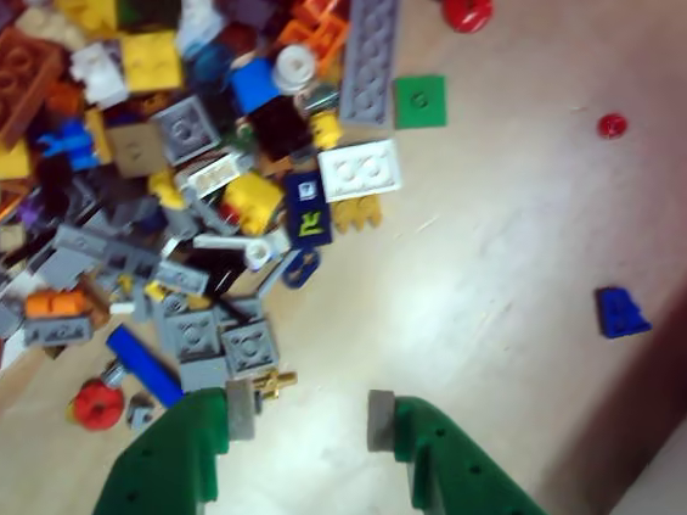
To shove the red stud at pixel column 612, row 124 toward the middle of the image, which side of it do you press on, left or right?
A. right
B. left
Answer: A. right
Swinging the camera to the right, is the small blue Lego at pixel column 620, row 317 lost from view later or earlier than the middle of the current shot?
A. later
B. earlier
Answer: A. later
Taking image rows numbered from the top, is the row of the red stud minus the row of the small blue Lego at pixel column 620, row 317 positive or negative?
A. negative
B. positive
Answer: A. negative
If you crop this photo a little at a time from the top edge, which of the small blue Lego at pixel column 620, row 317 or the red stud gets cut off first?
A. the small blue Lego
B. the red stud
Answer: B. the red stud
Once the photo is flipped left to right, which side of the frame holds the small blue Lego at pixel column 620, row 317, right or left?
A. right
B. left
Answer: B. left
